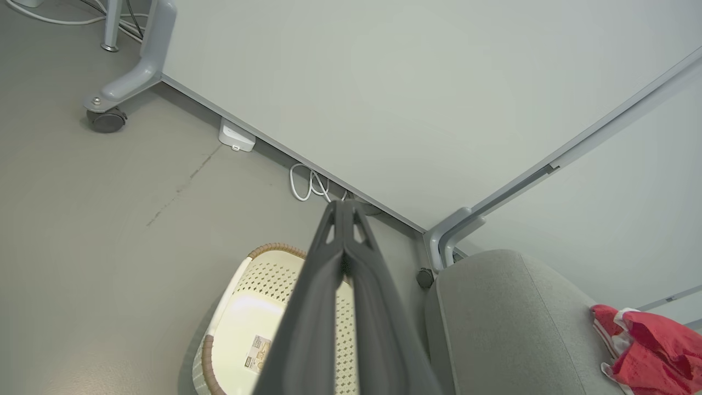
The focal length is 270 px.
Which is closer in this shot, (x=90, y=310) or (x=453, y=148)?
(x=90, y=310)

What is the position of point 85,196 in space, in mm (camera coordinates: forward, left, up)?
(449, 469, -10)

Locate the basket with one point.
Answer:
(258,329)

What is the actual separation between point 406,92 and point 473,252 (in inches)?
27.25

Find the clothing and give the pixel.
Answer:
(652, 345)

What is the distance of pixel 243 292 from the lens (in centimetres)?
49.4

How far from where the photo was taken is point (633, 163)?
0.718 m

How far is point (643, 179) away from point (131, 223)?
1292 mm

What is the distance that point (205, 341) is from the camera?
304 mm

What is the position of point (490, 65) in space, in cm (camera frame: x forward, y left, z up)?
(58.6, -30.8, 27.8)

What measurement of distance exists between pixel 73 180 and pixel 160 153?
16.8cm

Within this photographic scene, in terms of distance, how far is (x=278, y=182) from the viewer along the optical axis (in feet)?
2.493

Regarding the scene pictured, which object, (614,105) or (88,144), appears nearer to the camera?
(88,144)

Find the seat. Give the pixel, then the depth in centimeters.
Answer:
[509,323], 51.0 centimeters

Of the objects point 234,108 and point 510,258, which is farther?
point 234,108

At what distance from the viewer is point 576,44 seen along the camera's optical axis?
1.794 feet

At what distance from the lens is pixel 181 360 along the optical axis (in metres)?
0.396

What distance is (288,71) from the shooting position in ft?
2.030

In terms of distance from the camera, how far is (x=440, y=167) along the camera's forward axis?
0.769 m

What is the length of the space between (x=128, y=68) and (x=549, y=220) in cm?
134.9
